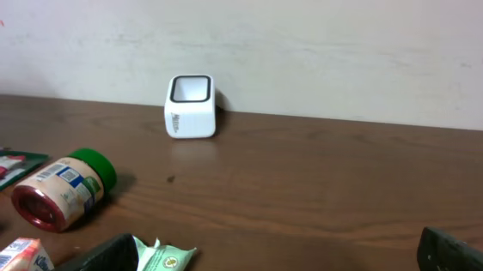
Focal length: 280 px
Input: Would the green packet at (163, 260) lead if the white barcode scanner and the green packet at (163, 260) got reeled in toward the camera together?
Output: yes
Input: Would the white barcode scanner lead if the green packet at (163, 260) and the white barcode scanner got reeled in toward the camera together?
Output: no
Input: Which edge of the photo, left or right, is the green packet at (163, 260) farther from?
Output: right
Input: Suppose the picture were reflected as in a mirror. Where would the gripper sit relative to the white barcode scanner, left or right?
Output: left
